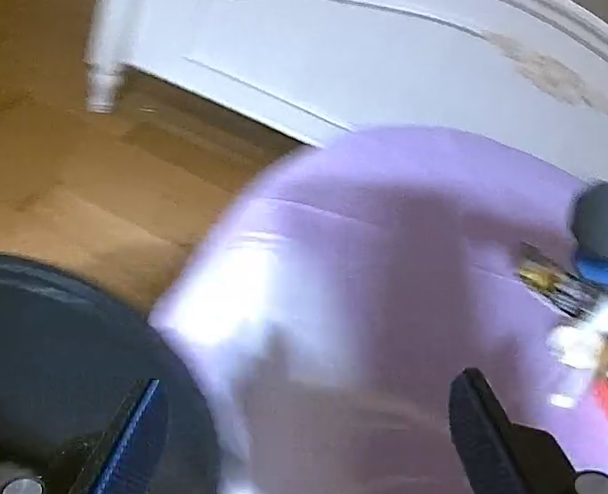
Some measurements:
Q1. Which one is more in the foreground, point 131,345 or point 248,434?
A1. Point 248,434, it seems.

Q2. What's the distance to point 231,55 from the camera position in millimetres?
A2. Somewhere near 1194 millimetres.

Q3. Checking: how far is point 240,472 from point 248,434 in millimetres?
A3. Around 14 millimetres, point to point.

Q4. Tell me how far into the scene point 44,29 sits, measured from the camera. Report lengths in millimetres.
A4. Around 1551 millimetres.

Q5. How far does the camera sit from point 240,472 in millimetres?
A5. It's about 170 millimetres away.

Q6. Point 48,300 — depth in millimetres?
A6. The camera is 326 millimetres from point 48,300.

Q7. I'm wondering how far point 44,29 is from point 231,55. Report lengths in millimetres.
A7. roughly 815 millimetres

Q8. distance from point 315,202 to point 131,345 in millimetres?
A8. The distance is about 147 millimetres.

